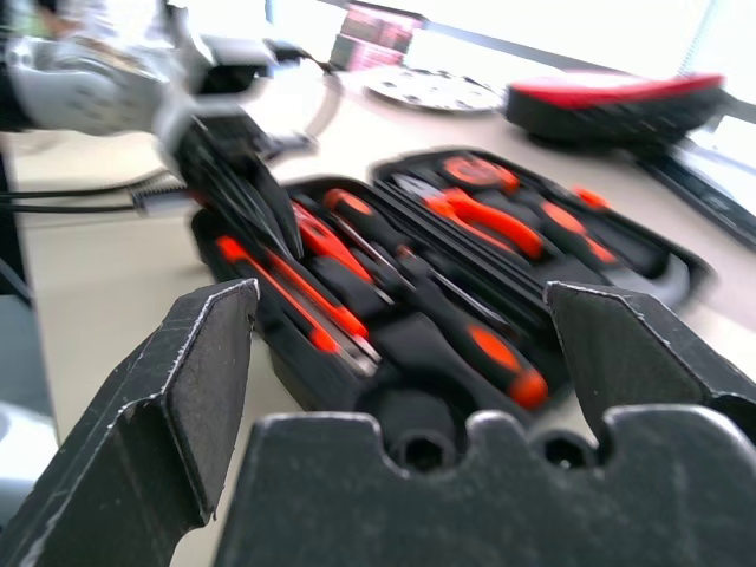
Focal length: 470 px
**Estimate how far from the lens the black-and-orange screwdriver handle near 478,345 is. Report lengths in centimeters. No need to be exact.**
24

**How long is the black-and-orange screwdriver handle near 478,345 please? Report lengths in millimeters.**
89

